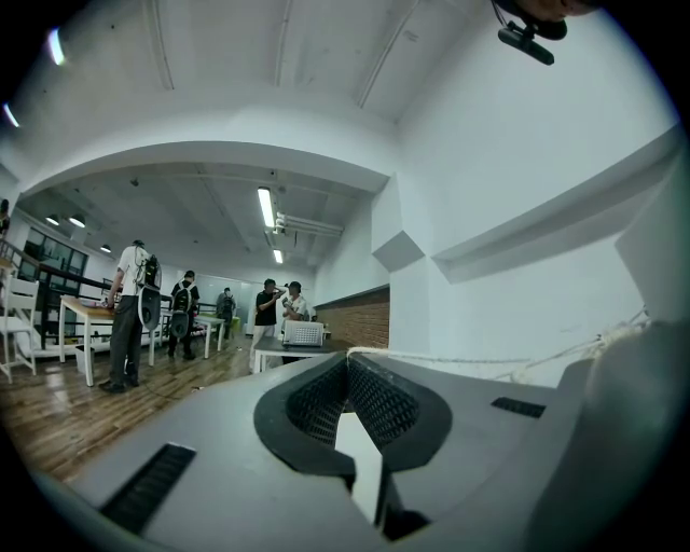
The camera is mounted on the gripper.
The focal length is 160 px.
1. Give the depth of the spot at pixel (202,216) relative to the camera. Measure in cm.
363.8 centimetres
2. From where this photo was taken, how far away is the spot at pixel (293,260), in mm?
6010 millimetres
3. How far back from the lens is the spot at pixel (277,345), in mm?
1702 millimetres
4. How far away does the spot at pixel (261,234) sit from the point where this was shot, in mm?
4698 millimetres
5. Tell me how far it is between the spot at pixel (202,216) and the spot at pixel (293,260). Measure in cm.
339.1 centimetres
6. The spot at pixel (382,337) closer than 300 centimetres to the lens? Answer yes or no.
yes
